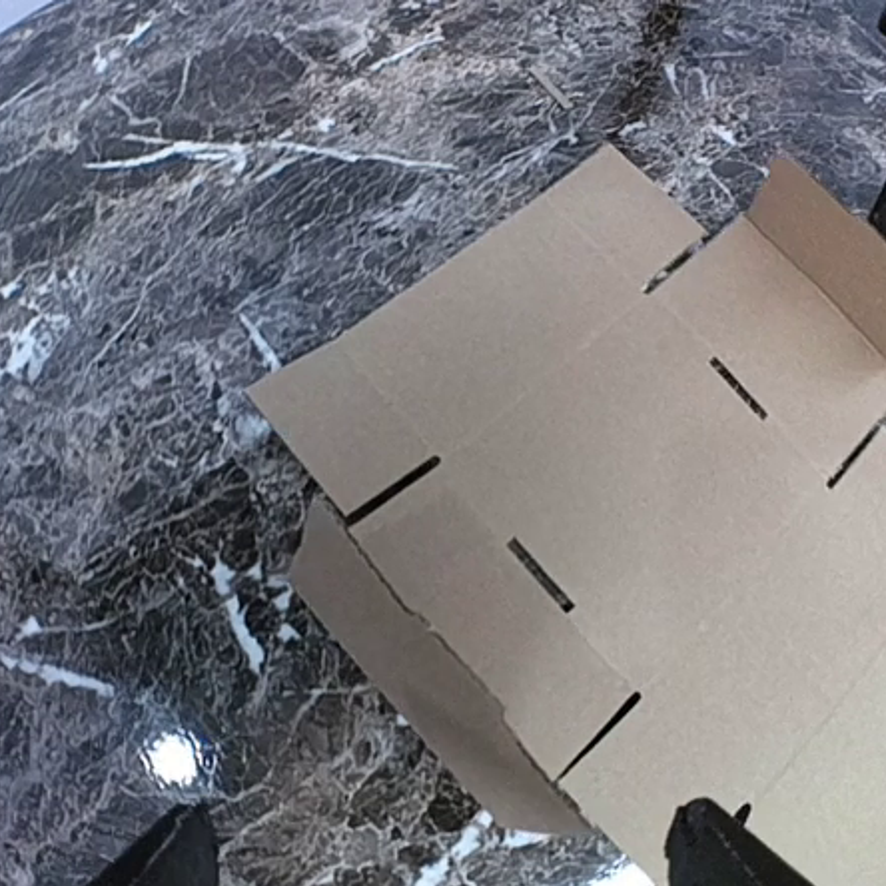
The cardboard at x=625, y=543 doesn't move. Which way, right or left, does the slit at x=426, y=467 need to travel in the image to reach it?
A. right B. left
A. right
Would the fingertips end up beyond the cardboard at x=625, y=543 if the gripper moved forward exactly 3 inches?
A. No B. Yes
A. No
